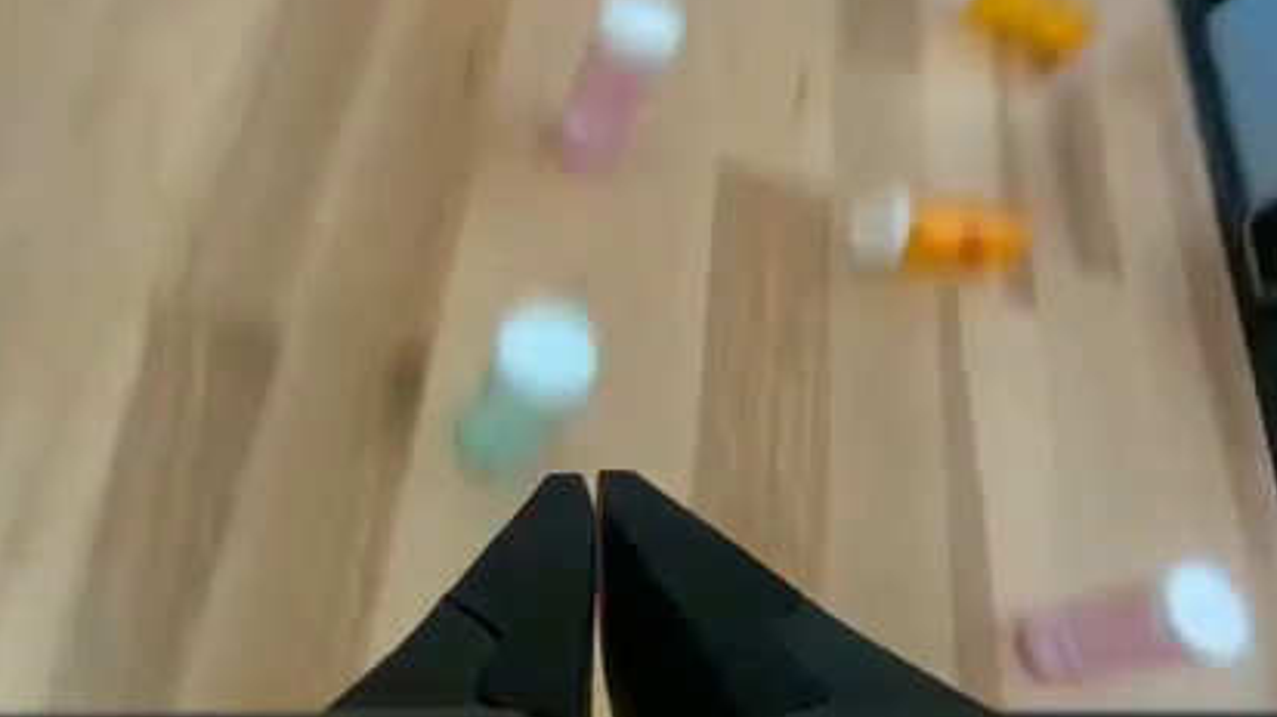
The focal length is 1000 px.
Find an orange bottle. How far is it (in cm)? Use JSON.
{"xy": [916, 236], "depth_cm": 36.8}
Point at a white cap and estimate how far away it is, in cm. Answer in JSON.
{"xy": [1207, 613], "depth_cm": 26.5}
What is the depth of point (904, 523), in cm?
32.6
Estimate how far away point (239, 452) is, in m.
0.280
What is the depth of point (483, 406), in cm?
27.7
